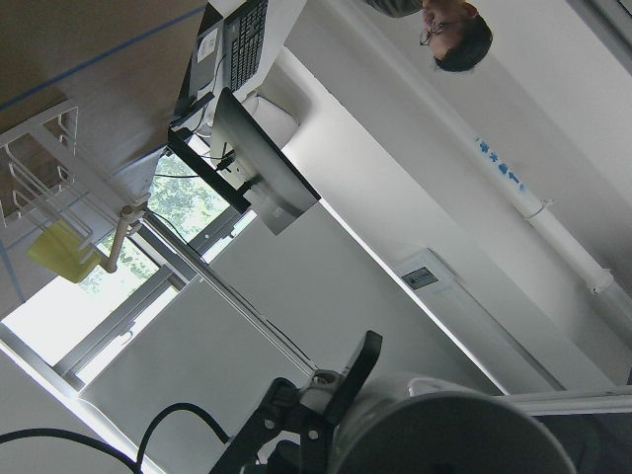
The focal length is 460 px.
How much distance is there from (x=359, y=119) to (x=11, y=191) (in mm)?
1858

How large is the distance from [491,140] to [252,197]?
6.217ft

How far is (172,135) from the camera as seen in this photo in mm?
1186

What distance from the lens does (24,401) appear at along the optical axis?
80.90 inches

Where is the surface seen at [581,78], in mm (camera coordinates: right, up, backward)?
(1323, 806, -2286)

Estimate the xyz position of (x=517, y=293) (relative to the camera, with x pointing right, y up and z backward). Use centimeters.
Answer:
(108.1, -29.1, -246.4)

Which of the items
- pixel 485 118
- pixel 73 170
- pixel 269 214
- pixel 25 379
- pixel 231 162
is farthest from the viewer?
pixel 485 118

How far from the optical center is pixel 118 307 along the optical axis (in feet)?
8.249

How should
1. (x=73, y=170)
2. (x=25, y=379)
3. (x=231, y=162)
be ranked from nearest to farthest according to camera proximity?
1. (x=73, y=170)
2. (x=231, y=162)
3. (x=25, y=379)

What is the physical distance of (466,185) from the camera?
2.456m

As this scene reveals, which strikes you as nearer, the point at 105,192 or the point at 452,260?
the point at 105,192

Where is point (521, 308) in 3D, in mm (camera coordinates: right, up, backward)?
(1128, -379, -2520)

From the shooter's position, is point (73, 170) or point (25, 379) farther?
point (25, 379)

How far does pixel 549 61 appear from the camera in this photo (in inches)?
91.14

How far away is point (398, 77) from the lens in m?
2.394

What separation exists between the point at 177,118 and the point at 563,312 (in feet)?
7.418

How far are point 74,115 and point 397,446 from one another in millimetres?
615

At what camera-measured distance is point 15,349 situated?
7.222 feet

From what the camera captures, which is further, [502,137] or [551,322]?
[502,137]

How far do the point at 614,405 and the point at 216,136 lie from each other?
3.327 ft

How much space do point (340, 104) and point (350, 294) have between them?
1193 millimetres

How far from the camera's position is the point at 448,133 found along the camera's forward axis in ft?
8.045

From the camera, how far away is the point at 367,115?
2.351 m
